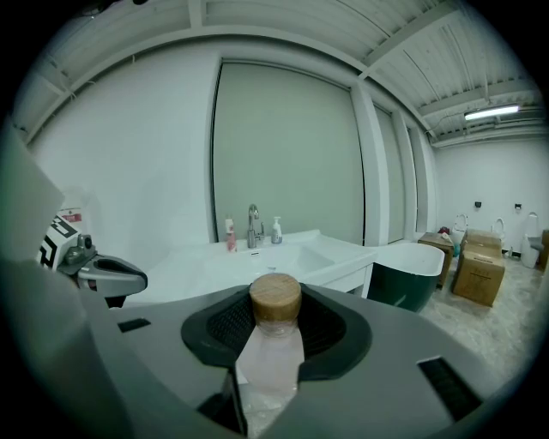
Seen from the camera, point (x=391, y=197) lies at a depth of 142 cm.
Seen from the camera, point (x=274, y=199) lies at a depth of 100 cm.
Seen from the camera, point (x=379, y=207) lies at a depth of 118 cm.
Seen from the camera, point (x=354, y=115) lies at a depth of 119 cm.
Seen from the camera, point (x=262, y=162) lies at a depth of 95 cm.
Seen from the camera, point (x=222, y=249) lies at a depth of 71 cm.
